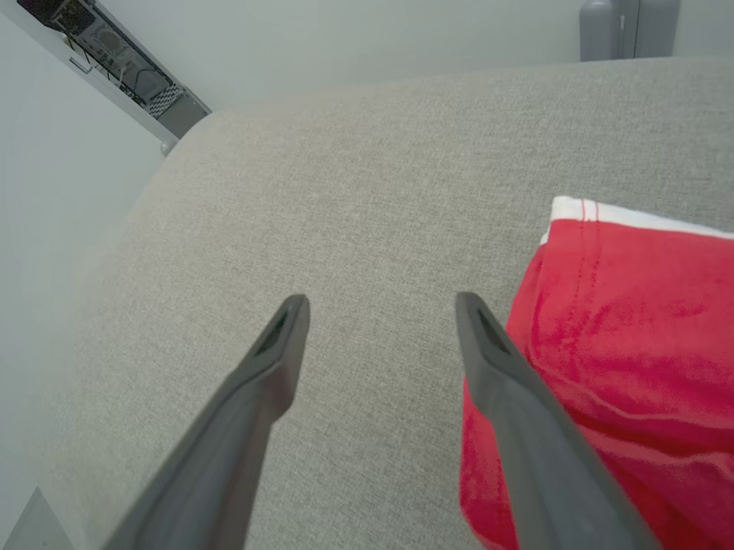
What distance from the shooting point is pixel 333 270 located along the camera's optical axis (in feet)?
0.852

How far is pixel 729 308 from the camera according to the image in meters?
0.112

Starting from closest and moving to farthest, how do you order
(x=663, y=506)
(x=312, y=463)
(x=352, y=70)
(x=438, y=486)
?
(x=663, y=506)
(x=438, y=486)
(x=312, y=463)
(x=352, y=70)

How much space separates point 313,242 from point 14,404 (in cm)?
82.7

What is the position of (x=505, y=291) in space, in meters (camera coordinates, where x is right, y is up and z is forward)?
(0.072, -0.009, 0.200)

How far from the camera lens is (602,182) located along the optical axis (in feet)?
0.673

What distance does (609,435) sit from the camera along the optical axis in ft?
0.376

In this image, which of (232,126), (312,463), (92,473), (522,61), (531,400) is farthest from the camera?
(522,61)

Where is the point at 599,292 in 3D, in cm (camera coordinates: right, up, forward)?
(7.7, -0.6, 12.6)

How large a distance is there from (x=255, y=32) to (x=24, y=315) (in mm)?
709

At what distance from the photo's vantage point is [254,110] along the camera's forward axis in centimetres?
43.5

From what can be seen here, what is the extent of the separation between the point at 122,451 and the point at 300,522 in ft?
0.596

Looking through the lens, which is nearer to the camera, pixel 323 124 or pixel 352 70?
pixel 323 124

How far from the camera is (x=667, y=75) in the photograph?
228 mm

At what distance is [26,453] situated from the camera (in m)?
0.385

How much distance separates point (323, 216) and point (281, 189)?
0.066 metres

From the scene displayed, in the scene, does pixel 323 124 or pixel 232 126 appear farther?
pixel 232 126

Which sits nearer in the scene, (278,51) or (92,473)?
(92,473)

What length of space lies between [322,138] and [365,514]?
29.1 cm

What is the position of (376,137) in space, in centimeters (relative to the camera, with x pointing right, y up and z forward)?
(0.7, 11.3, 30.9)

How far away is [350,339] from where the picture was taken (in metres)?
0.229

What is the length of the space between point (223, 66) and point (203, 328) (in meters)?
0.798

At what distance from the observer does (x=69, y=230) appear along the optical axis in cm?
74.0
